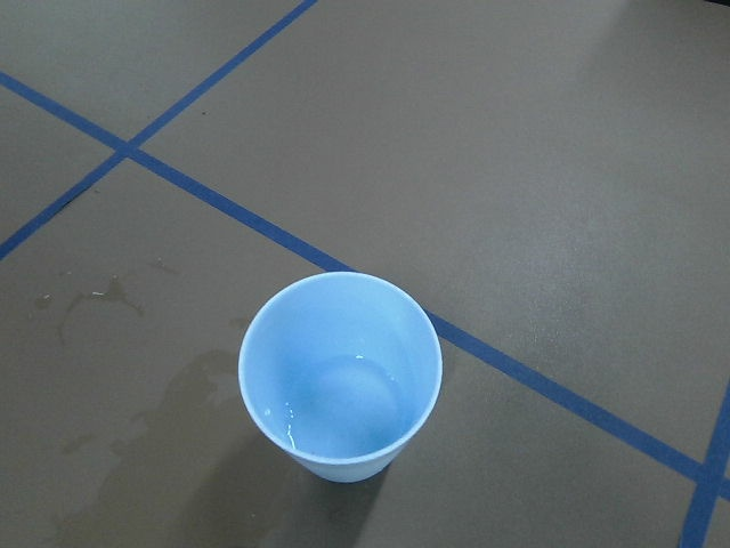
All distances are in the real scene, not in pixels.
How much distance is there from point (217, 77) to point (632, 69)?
12.61 inches

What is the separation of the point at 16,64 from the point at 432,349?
0.421 metres

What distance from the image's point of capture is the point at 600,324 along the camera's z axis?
0.966ft

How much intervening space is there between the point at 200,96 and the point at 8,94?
0.487ft

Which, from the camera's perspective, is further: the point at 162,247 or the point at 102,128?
the point at 102,128

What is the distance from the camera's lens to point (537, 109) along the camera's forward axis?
38.3cm

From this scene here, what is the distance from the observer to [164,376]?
28.3cm

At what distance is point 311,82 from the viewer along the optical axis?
40.2 centimetres

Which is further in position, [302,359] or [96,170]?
[96,170]

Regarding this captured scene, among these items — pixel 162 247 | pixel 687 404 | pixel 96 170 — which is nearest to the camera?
pixel 687 404

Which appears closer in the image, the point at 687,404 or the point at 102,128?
the point at 687,404

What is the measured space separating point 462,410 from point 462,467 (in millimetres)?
28

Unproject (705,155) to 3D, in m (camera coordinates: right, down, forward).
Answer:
(0.232, -0.079, 0.358)

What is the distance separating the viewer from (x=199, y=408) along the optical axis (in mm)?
273

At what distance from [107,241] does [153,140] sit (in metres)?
0.087

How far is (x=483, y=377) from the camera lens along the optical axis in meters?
0.280

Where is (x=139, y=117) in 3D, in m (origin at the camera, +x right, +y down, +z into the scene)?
(-0.165, -0.114, 0.385)

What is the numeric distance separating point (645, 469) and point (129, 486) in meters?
0.250

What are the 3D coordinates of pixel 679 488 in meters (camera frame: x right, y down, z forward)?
(0.150, 0.103, 0.250)

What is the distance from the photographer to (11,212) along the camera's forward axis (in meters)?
0.341

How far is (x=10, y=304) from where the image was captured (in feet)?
1.005

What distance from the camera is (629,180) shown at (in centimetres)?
34.7

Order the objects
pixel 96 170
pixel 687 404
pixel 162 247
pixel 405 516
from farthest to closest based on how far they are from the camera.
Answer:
1. pixel 96 170
2. pixel 162 247
3. pixel 687 404
4. pixel 405 516
